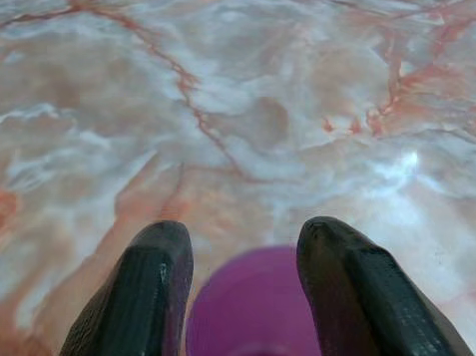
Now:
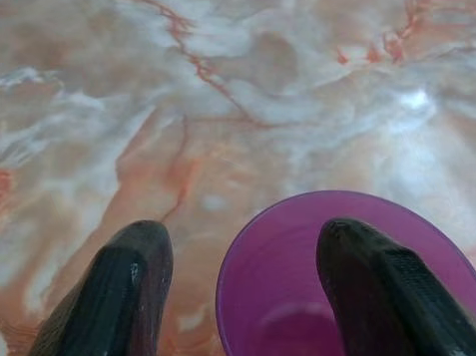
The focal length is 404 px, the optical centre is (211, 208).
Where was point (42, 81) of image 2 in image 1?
[57, 117]
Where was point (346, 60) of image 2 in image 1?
[332, 128]
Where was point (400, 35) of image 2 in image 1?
[381, 112]
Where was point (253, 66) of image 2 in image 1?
[249, 124]
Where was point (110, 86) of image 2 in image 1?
[118, 128]
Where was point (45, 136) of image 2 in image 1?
[53, 166]
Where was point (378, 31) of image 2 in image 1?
[363, 106]
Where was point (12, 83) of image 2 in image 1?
[30, 115]
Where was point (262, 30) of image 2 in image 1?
[261, 93]
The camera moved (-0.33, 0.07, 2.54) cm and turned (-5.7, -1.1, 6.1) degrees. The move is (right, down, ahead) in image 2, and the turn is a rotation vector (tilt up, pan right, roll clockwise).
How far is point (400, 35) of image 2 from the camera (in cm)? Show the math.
Match in image 1: (381, 112)
Lens distortion: small
Without the rotation = (381, 112) rotated by (5.7, 1.1, -6.1) degrees = (382, 49)
Shift in x = 382 - 400 = -18 px
Pixels from centre = 382 - 211 = 171 px
Depth = (focal length * move right - pixels from centre * move ahead) / shift = (404 * (-0.33) - 171 * 2.54) / (-18) = (-133.32 - 434.34) / (-18) = -567.66 / (-18) = 31.5 cm
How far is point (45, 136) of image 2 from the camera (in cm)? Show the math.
Match in image 1: (53, 166)
Lens distortion: small
Without the rotation = (53, 166) rotated by (5.7, 1.1, -6.1) degrees = (54, 142)
Shift in x = 54 - 45 = 9 px, too small to triangulate
Estimated depth: about 27.4 cm
